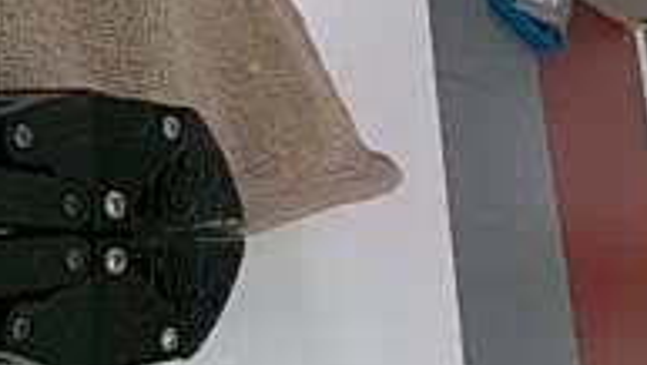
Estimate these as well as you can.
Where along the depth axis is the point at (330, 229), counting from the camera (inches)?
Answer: About 14.1 in
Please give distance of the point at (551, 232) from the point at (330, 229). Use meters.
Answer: About 1.813 m
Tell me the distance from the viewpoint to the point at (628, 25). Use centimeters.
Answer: About 276.8 cm
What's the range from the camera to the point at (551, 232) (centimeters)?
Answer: About 204.3 cm
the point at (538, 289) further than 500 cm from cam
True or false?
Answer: False
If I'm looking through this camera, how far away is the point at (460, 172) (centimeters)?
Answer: About 180.2 cm
